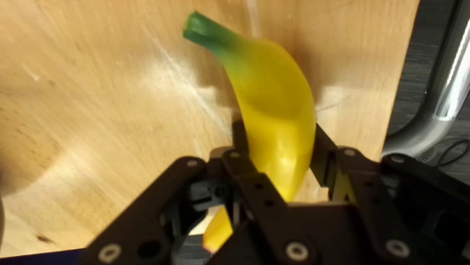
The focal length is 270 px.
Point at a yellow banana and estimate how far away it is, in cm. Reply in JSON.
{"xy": [273, 93], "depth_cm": 12.1}
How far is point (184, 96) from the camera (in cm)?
14.5
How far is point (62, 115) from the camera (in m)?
0.153
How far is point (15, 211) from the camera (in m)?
0.218
